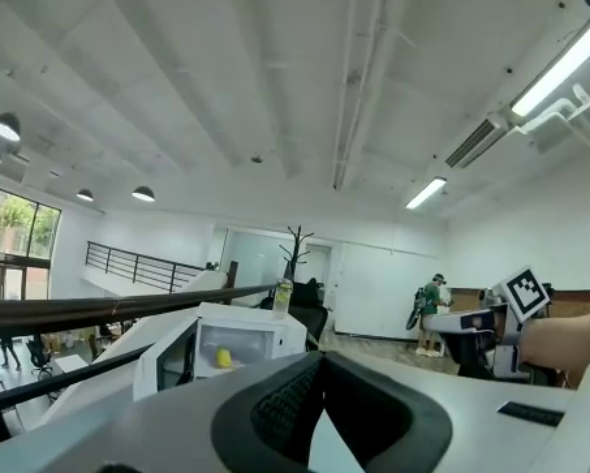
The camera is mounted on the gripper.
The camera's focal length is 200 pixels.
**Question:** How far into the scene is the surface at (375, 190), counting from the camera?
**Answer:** Maybe 4.44 m.

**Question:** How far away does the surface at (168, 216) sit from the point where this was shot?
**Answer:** Around 4.95 m.

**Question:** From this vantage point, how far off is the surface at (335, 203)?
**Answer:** Roughly 4.53 m.

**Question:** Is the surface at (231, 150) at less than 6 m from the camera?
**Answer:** Yes.

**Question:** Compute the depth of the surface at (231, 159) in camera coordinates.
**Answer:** That's 4.43 m.

